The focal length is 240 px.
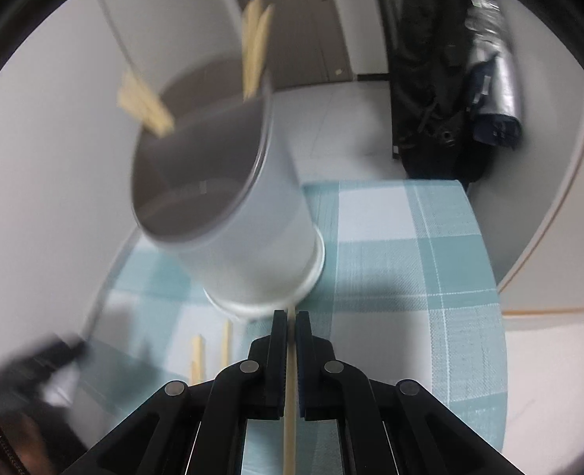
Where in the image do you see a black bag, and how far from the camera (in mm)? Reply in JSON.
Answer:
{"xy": [435, 93], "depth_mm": 264}

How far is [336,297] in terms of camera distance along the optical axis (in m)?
0.187

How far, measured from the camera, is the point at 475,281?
15.6cm

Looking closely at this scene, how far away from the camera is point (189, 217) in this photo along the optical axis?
0.128 m

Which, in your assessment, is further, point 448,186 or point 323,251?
point 448,186

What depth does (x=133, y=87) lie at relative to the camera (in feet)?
0.426

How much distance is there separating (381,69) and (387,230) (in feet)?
7.661

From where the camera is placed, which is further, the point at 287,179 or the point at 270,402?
the point at 287,179

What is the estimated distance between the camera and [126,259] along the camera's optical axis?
29.3 cm

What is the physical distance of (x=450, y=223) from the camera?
0.659 ft

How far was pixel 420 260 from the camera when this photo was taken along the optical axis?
18.6 cm

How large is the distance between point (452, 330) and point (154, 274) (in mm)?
310

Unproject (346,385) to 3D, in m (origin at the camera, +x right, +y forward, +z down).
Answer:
(0.017, 0.065, 0.046)

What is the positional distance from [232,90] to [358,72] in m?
2.370

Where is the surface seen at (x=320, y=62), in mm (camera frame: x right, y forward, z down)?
(272, 1879, -1683)

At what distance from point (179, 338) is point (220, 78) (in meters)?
0.220

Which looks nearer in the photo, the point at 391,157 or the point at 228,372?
the point at 228,372

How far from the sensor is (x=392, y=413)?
0.185 feet
